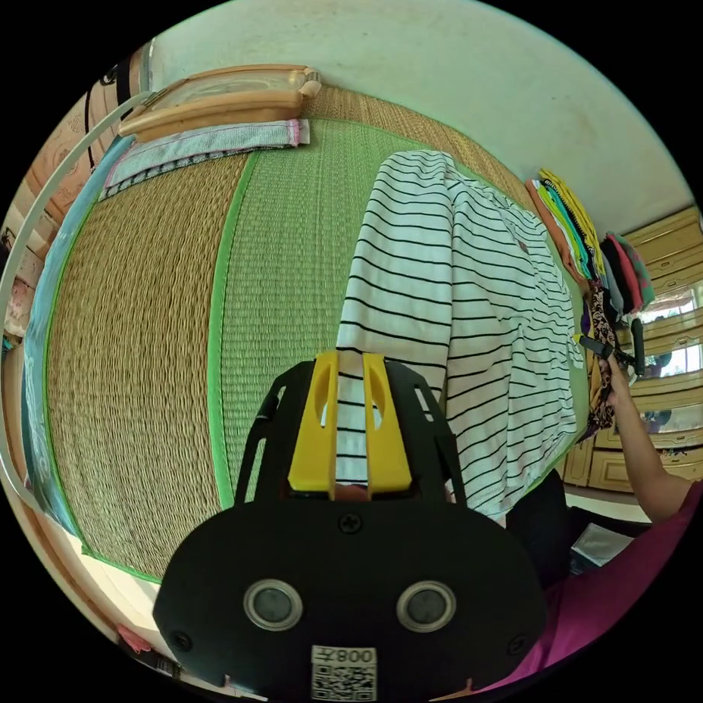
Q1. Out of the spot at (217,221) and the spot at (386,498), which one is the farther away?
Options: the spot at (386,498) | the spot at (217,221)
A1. the spot at (217,221)

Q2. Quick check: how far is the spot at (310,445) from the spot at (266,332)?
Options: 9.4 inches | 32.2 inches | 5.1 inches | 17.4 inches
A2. 5.1 inches

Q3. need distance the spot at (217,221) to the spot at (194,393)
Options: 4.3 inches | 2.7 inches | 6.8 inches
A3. 6.8 inches

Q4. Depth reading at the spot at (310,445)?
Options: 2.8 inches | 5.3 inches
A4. 2.8 inches

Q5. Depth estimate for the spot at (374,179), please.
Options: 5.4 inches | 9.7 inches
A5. 9.7 inches

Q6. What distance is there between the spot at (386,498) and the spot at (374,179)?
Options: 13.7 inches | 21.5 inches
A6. 13.7 inches

